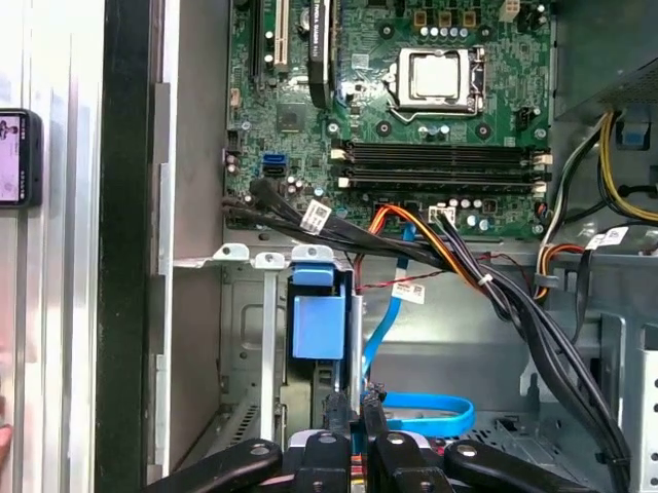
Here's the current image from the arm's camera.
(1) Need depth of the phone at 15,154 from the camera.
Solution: 31.9 centimeters
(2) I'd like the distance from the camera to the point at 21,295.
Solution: 33.4 centimeters
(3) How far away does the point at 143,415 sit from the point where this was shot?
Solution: 15.7 centimeters
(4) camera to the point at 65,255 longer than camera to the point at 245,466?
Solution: yes
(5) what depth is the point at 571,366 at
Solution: 22.0 centimeters
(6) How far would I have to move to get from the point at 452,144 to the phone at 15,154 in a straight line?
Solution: 34.1 centimeters
